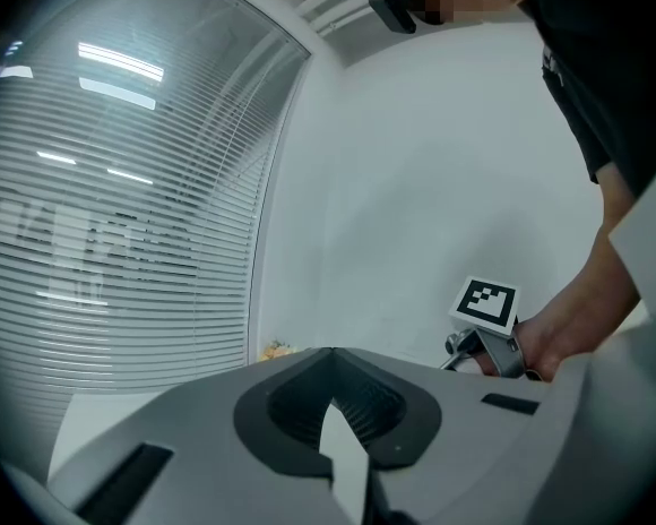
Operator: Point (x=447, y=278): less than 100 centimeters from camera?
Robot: Yes.
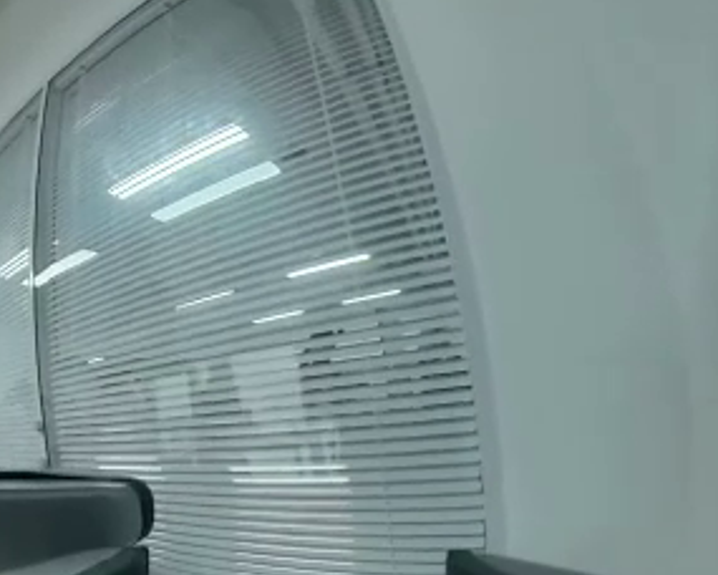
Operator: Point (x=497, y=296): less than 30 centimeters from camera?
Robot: No.
